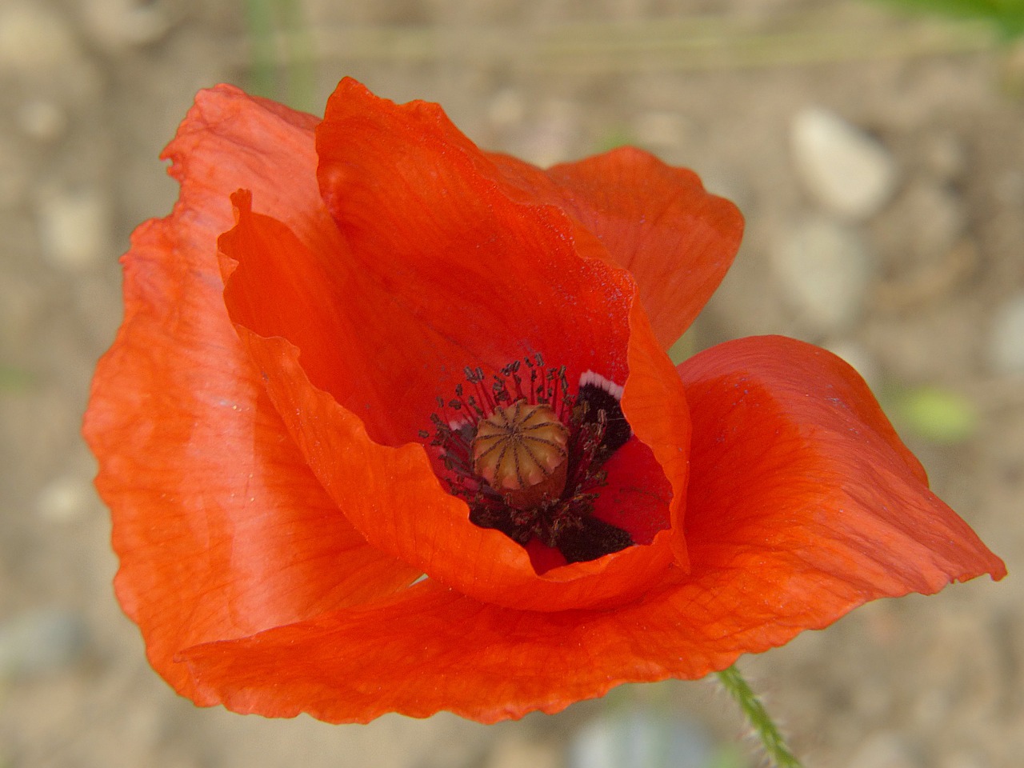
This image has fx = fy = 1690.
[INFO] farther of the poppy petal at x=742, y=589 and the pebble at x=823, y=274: the pebble
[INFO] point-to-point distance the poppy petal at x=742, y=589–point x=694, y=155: 5.9 inches
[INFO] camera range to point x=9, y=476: 9.8 inches
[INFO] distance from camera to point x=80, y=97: 10.5 inches
